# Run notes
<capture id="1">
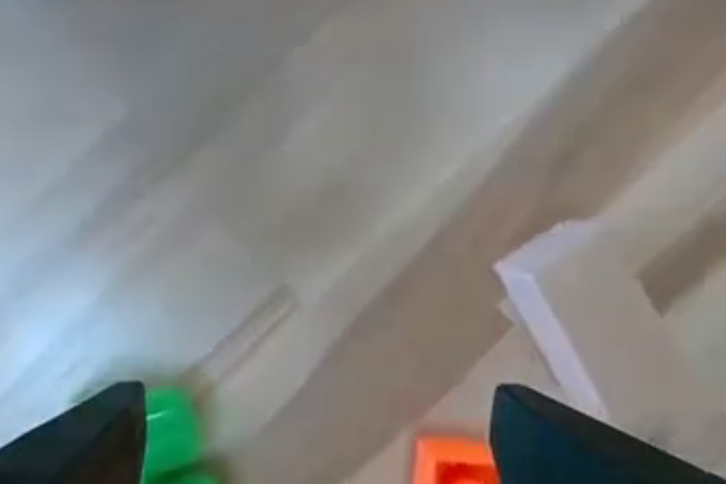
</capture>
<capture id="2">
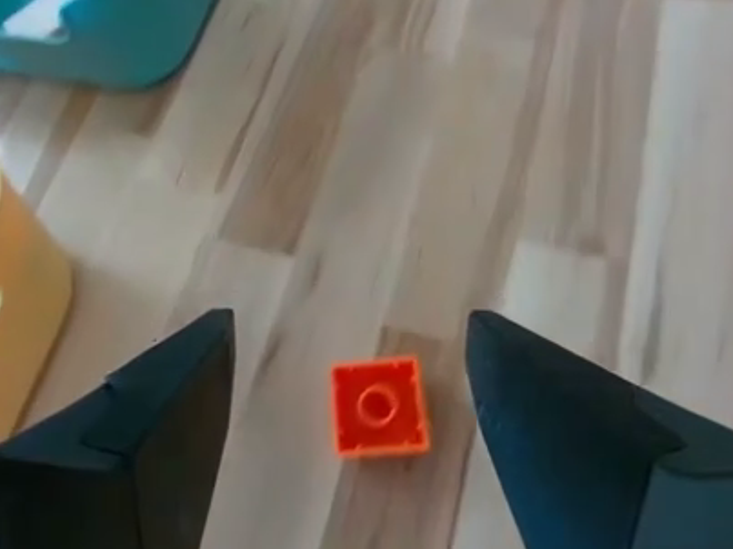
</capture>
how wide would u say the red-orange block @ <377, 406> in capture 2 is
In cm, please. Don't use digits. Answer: three centimetres
